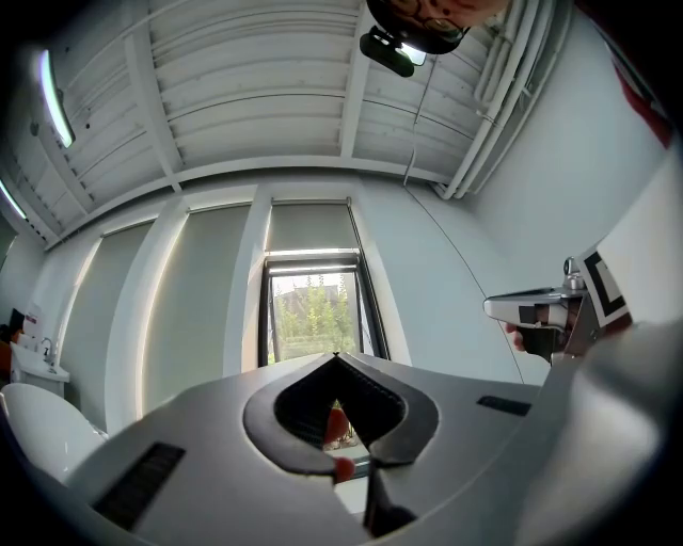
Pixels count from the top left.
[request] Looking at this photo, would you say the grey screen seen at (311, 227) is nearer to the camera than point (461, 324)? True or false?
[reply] False
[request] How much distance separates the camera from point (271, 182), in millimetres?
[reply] 1253 millimetres
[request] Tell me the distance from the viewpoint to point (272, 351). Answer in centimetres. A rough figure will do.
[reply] 109 centimetres
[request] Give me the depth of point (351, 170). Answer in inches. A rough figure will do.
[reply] 60 inches
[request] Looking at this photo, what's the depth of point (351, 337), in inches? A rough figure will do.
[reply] 49 inches
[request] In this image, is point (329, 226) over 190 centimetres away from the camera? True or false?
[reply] False
